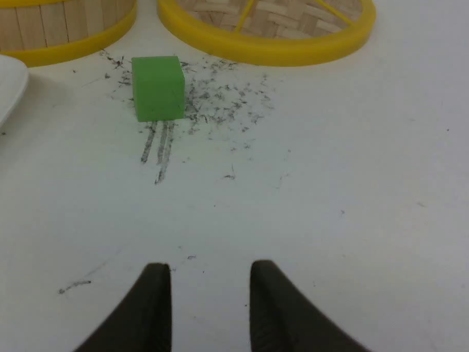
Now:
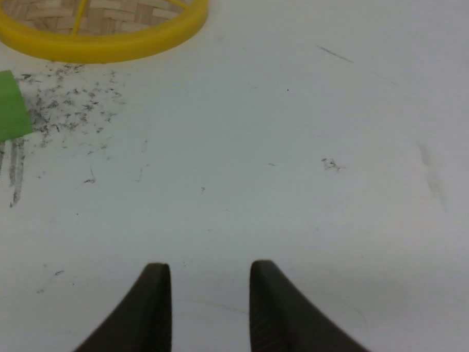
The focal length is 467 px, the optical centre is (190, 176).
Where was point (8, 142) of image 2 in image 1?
[160, 123]
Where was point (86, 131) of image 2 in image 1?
[232, 128]
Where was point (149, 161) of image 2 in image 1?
[290, 171]
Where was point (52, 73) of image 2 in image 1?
[208, 66]
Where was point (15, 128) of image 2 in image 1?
[169, 111]
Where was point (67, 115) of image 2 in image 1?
[216, 109]
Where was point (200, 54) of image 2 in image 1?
[357, 74]
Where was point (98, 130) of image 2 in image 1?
[243, 129]
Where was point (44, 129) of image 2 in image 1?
[194, 117]
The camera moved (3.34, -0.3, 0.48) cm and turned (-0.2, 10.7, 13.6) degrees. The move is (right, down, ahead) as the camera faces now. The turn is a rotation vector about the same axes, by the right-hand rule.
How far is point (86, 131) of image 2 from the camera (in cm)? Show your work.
Same point in image 1: (232, 128)
Lens distortion: small
Without the rotation = (232, 128) rotated by (0.2, -10.7, -13.6) degrees = (133, 128)
Disparity in x = 133 - 86 = 47 px
Pixels from centre = 133 - 190 = -57 px
Depth = (focal length * move right - pixels from centre * move ahead) / disparity = (467 * 3.34 - (-57) * 0.48) / 47 = (1559.78 - (-27.36)) / 47 = 1587.14 / 47 = 33.8 cm
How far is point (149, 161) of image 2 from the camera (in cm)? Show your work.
Same point in image 1: (290, 171)
Lens distortion: small
Without the rotation = (290, 171) rotated by (0.2, -10.7, -13.6) degrees = (198, 157)
Disparity in x = 198 - 149 = 49 px
Pixels from centre = 198 - 190 = 8 px
Depth = (focal length * move right - pixels from centre * move ahead) / disparity = (467 * 3.34 - 8 * 0.48) / 49 = (1559.78 - 3.84) / 49 = 1555.94 / 49 = 31.8 cm
